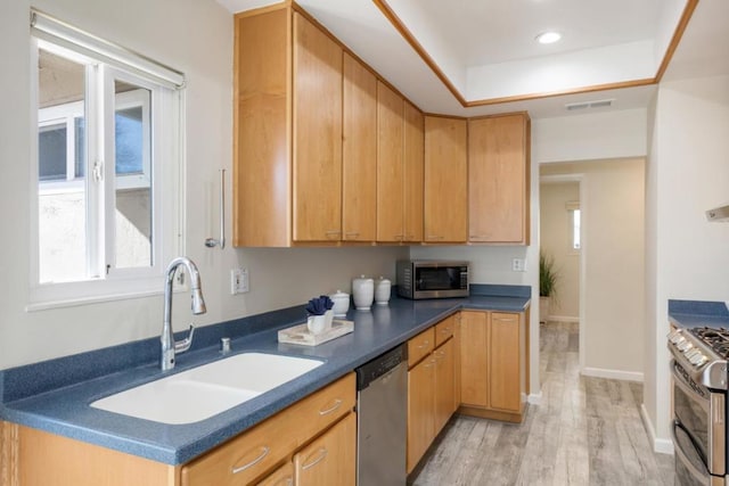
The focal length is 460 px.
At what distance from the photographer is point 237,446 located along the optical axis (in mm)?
1180

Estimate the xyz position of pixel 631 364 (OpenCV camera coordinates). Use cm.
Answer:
(263, 120, 449)

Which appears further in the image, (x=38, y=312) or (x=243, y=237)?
(x=243, y=237)

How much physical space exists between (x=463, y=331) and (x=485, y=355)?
23cm

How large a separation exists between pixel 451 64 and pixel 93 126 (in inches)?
88.2

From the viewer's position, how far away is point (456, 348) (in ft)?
10.9

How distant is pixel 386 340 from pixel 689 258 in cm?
206

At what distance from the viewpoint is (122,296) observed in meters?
1.60

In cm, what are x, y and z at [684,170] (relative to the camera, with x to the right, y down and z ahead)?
(199, -45, 285)

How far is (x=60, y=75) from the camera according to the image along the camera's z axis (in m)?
1.52

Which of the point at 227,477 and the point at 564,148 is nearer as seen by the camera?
the point at 227,477

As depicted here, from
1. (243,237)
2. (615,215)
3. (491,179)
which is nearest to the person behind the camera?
(243,237)

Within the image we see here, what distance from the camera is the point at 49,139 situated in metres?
1.47

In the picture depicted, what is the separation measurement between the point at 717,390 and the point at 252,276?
6.59 ft

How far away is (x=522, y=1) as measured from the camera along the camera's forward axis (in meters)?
2.45

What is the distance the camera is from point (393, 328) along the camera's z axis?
7.99 feet

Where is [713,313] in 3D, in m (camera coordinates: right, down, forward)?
(2.12, 0.43, 2.77)

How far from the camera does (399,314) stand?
2.89m

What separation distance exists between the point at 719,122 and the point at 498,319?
1.83 metres

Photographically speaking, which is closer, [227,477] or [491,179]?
[227,477]

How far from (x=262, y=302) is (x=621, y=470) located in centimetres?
232

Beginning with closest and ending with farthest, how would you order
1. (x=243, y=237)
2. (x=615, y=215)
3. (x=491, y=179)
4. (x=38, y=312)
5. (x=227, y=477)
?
(x=227, y=477) → (x=38, y=312) → (x=243, y=237) → (x=491, y=179) → (x=615, y=215)

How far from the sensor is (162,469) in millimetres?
1025
